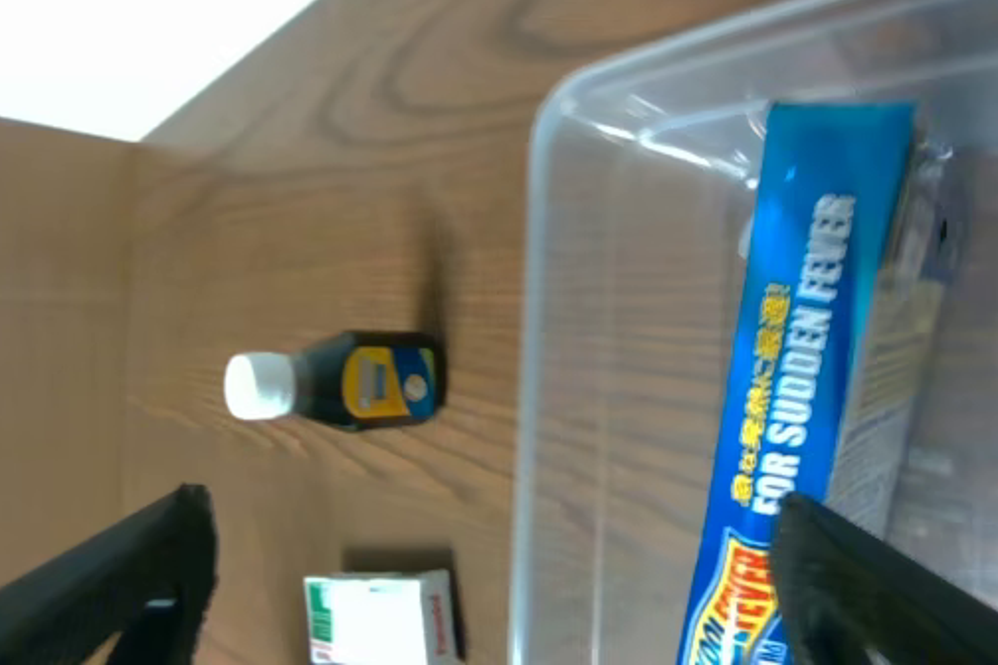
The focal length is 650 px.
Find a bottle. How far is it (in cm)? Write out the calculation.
Location: (363, 380)
Edges: (224, 380), (442, 380)
Span in the image = 442 - 224 = 218 px
Actual span ~ 11.2 cm
Depth = focal length * actual span / span in the image = 650 * 11.2 / 218 = 33.4 cm
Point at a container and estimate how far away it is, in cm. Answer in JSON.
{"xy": [640, 377], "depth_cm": 26.7}
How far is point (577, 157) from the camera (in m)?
0.172
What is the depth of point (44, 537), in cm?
78.4
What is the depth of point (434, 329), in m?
0.367
